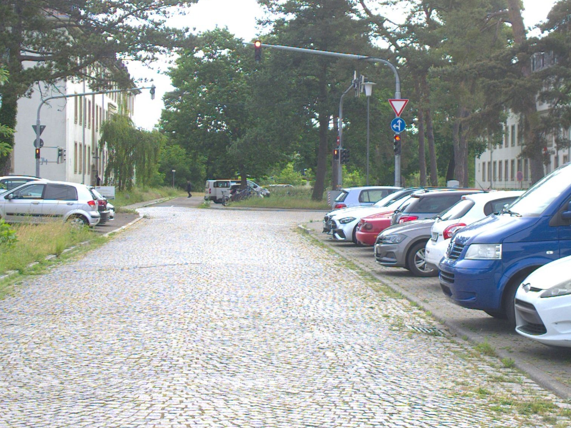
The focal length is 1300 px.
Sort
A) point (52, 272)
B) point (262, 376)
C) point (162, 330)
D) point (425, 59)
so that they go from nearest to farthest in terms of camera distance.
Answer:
point (262, 376), point (162, 330), point (52, 272), point (425, 59)

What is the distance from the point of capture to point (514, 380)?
1100 cm

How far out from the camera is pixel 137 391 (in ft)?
31.2

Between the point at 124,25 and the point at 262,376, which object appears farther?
the point at 124,25

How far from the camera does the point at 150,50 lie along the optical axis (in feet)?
191

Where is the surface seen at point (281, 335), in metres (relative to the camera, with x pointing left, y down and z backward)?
(0.04, 1.25, -13.43)

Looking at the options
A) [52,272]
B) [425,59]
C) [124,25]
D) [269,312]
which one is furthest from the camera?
[425,59]

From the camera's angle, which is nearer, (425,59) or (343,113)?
(425,59)

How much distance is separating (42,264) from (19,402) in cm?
1419

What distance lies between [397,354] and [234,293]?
5771 mm

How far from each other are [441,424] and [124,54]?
48.4 m

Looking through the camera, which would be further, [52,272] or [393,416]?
[52,272]

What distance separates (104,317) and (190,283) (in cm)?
464

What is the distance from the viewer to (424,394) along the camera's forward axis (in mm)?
9910

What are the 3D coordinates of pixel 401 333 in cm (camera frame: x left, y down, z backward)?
(-127, 130, -1417)

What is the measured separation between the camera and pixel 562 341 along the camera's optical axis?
38.4 ft

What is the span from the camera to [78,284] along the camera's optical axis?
19.3 metres

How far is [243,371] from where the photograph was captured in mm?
10661

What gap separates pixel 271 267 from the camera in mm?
23310

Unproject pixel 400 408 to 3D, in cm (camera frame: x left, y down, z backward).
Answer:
(-81, 136, -919)

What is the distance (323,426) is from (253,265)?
50.5ft

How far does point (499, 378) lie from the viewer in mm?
11129

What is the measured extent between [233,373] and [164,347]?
165cm
